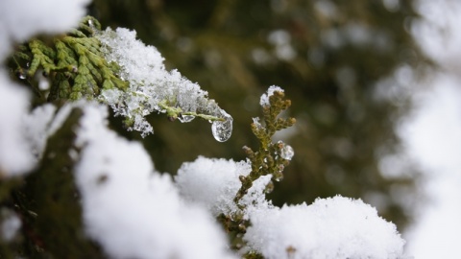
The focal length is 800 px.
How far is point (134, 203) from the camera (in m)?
0.121
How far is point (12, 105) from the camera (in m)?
0.123
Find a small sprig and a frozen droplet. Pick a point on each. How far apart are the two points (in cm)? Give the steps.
Small sprig: pixel (267, 148), depth ≈ 14.3 cm
Frozen droplet: pixel (223, 128), depth ≈ 15.6 cm
Gap in the image plane ≈ 0.9 cm
Depth gap = 15.6 - 14.3 = 1.3 cm
Distance = √(gap in the image plane² + depth gap²) = √(0.9² + 1.3²) = 1.6 cm
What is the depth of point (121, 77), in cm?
15.2
